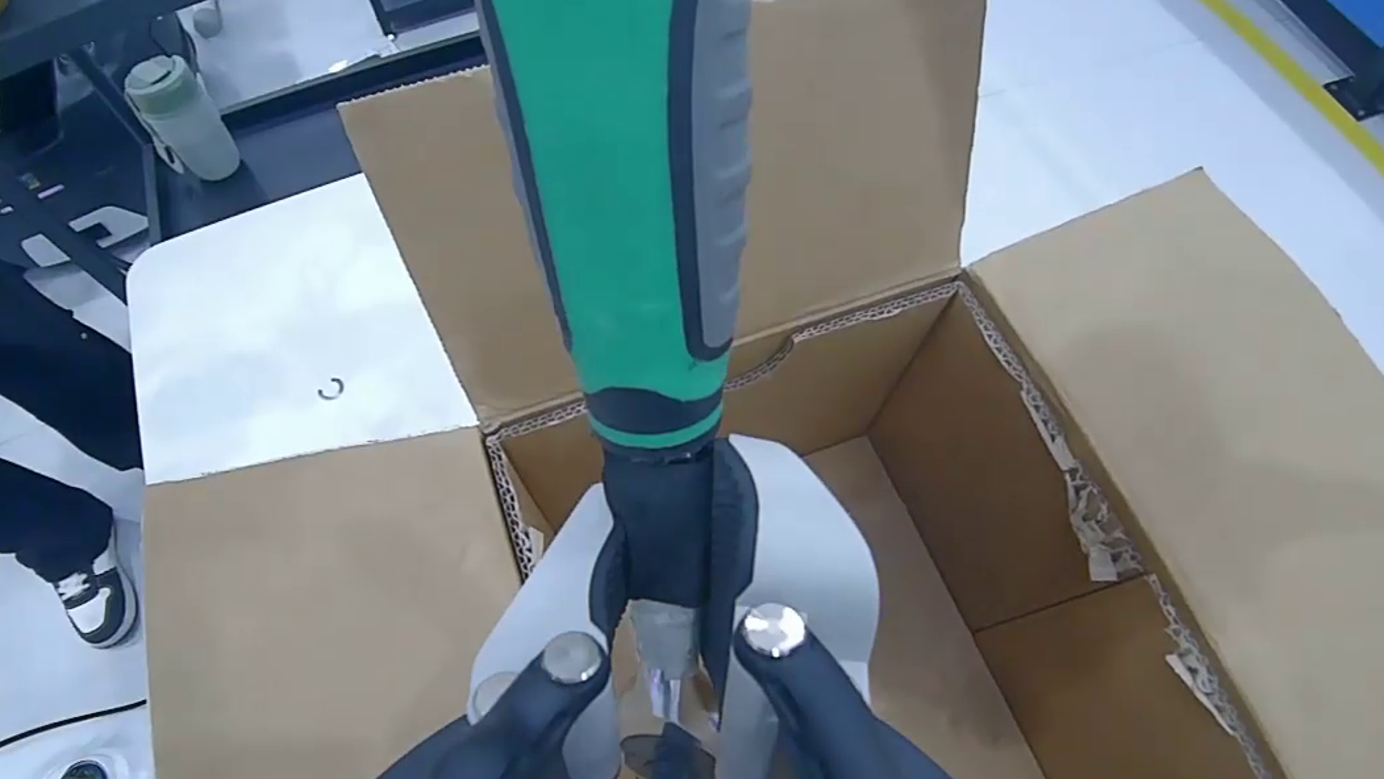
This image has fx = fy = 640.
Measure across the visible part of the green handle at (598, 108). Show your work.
Actual size ~ 2.7 cm
Endpoints: (502, 113), (749, 102)
Size in pixels = sqrt((749 - 502)**2 + (113 - 102)**2) = 247 px
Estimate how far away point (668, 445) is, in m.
0.100
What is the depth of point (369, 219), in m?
0.517
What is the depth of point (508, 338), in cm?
25.3
